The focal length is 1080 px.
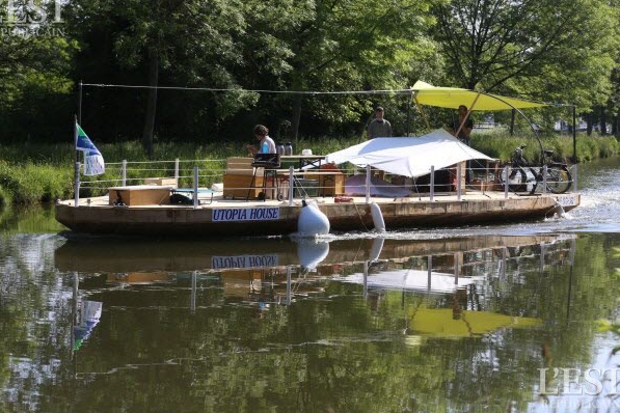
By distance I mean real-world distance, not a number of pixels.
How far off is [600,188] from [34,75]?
20.2 m

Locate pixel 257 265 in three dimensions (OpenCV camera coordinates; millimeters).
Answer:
(-914, 1012, 18577)

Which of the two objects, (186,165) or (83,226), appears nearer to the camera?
(83,226)

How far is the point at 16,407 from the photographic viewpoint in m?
9.84

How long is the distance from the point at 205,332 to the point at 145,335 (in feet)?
2.36

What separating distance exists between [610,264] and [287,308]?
7277 millimetres

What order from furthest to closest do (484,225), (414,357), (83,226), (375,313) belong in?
(484,225) → (83,226) → (375,313) → (414,357)

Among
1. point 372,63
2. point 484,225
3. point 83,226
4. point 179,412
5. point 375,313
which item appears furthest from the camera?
point 372,63

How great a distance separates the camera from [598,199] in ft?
103

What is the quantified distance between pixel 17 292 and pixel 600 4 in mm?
45807

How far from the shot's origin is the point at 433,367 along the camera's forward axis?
11507mm

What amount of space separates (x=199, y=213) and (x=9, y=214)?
7.61 m

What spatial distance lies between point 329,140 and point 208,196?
19.9 metres

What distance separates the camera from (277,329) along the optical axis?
43.4ft

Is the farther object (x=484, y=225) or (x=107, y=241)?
(x=484, y=225)

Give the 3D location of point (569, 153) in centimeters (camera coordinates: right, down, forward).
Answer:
(1329, -274, 5520)

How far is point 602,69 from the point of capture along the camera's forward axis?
184ft

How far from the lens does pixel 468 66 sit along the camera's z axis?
56.5m

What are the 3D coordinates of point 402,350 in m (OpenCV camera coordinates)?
(1.05, 1.63, 12.23)

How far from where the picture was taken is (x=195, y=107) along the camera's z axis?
38.6m

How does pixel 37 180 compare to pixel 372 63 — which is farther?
pixel 372 63

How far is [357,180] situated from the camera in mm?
25333

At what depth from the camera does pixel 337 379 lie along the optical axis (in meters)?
10.9
